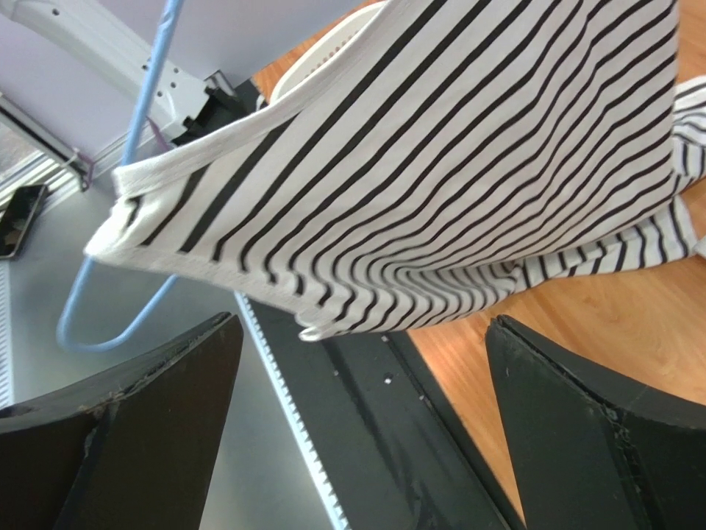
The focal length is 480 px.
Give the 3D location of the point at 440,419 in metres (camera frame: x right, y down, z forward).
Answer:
(0.081, 0.143, 0.436)

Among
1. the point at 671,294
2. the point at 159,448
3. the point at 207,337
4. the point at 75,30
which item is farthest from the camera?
the point at 75,30

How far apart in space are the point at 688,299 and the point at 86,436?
1.561 feet

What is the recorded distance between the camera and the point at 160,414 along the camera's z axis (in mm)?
93

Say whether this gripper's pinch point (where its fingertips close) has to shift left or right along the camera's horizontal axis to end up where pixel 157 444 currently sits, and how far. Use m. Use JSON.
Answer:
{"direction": "left", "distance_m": 0.040}

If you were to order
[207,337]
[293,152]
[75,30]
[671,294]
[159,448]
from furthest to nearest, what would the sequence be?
[75,30]
[671,294]
[293,152]
[207,337]
[159,448]

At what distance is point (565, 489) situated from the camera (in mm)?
87

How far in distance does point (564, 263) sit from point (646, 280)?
7.3 cm

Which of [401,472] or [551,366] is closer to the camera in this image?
[551,366]

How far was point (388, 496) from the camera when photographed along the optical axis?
418 mm

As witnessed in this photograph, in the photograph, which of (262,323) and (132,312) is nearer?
(262,323)

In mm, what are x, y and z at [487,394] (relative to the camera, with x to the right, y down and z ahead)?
(124, 118, 432)

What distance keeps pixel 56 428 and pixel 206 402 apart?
0.186 ft

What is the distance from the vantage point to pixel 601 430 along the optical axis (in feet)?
0.242

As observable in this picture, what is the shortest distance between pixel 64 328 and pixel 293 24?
2.010 feet

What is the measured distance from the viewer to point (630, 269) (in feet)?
1.429

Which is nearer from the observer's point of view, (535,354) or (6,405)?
(535,354)

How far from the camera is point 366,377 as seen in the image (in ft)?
1.570

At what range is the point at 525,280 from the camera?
45.5 cm

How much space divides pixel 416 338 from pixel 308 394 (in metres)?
0.126

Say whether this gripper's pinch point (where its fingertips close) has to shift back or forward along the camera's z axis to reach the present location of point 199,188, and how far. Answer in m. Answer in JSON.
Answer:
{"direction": "forward", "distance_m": 0.033}

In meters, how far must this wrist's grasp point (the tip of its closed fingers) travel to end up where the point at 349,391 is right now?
0.346

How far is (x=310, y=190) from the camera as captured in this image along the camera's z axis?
0.211 metres

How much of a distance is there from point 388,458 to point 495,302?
6.79 inches

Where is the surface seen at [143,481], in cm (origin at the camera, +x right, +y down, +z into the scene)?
(-3.8, 3.9, 8.7)

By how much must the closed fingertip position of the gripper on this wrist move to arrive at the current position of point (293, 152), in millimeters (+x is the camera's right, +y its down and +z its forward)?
(-27, -63, 48)

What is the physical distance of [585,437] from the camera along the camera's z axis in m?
0.079
